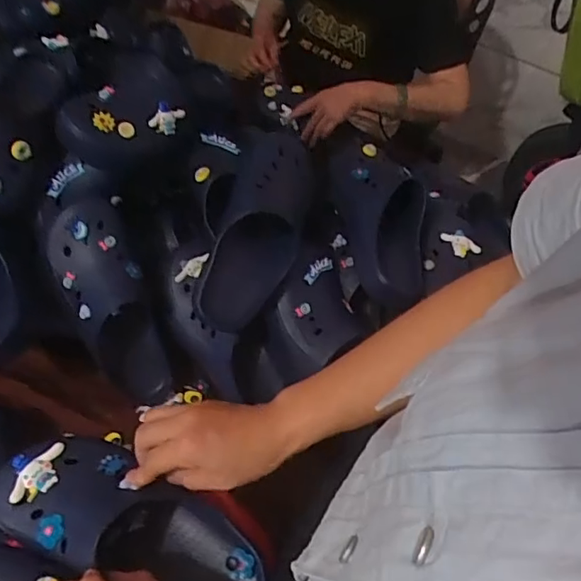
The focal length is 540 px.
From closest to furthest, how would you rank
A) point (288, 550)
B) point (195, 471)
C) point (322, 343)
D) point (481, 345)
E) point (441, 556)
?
point (441, 556) < point (481, 345) < point (195, 471) < point (288, 550) < point (322, 343)

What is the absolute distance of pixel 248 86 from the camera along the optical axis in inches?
44.44

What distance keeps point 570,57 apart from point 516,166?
0.52m

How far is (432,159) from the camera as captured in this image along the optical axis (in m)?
1.16

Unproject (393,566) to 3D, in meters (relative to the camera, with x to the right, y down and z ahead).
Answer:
(0.042, 0.113, 0.221)

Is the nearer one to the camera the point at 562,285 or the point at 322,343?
the point at 562,285

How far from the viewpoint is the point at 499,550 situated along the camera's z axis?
184 mm

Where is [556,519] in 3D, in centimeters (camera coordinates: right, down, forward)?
(8.7, 7.5, 17.8)

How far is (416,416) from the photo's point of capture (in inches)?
9.94

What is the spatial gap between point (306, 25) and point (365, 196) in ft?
2.20

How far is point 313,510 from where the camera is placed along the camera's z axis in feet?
2.20

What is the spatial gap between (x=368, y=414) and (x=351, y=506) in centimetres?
14.4

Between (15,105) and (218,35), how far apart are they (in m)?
1.36

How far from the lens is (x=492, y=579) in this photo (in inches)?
7.07

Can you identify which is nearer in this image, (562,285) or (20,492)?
(562,285)

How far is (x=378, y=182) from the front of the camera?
32.56 inches

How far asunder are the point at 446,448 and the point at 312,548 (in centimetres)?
13.4

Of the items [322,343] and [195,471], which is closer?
[195,471]

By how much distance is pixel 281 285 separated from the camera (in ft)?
2.46

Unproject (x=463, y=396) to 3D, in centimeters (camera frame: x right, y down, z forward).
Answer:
(7.5, 4.6, 23.4)

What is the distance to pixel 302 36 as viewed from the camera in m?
1.27

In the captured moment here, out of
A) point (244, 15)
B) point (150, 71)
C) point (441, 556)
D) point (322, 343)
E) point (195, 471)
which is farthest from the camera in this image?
point (244, 15)

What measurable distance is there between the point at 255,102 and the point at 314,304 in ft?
1.80
